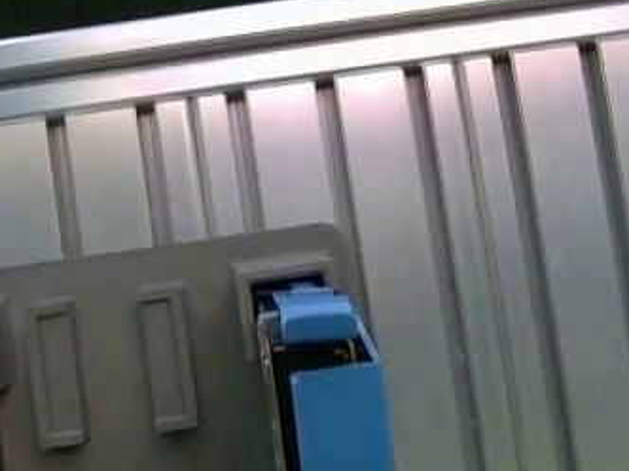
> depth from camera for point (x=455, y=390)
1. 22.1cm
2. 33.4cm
2. 33.4cm
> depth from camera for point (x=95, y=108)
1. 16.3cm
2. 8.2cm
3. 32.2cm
3. 32.2cm
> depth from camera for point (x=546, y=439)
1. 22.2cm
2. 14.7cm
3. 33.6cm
3. 33.6cm
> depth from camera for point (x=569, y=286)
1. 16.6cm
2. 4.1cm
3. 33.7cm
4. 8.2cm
3. 33.7cm
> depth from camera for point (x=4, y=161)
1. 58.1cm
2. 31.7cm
2. 31.7cm
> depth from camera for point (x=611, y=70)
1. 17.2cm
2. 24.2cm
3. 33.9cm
3. 33.9cm
